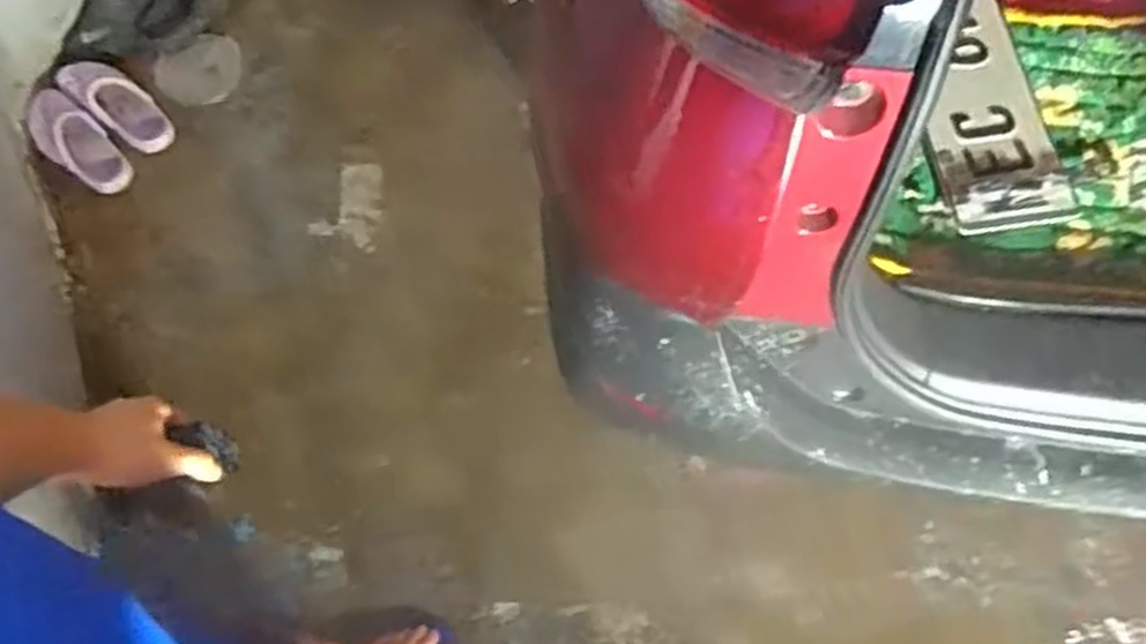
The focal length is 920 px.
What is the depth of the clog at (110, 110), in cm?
172.0
